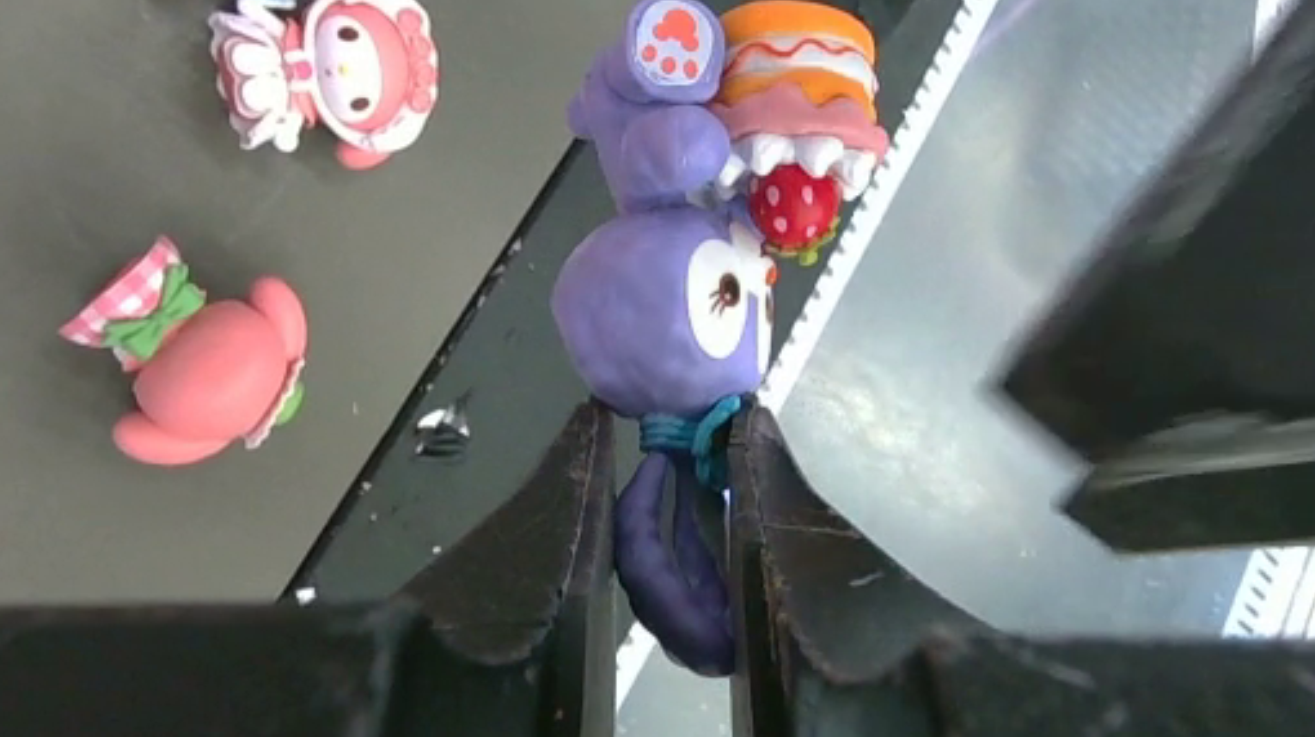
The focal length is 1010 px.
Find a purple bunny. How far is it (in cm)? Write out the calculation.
Location: (661, 305)
Edge pixels: (640, 620), (669, 209)
Apparent span = sqrt((669 - 640)**2 + (620 - 209)**2) = 412 px
Actual span ~ 5.2 cm
Depth = focal length * actual span / apparent span = 1010 * 5.2 / 412 = 12.7 cm
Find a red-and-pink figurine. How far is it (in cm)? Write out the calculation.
Location: (220, 364)
Edge pixels: (122, 272), (265, 437)
Apparent span = sqrt((265 - 122)**2 + (437 - 272)**2) = 218 px
Actual span ~ 5.8 cm
Depth = focal length * actual span / apparent span = 1010 * 5.8 / 218 = 26.9 cm
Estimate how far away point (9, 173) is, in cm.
27.4
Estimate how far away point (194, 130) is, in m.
0.297
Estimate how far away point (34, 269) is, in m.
0.277
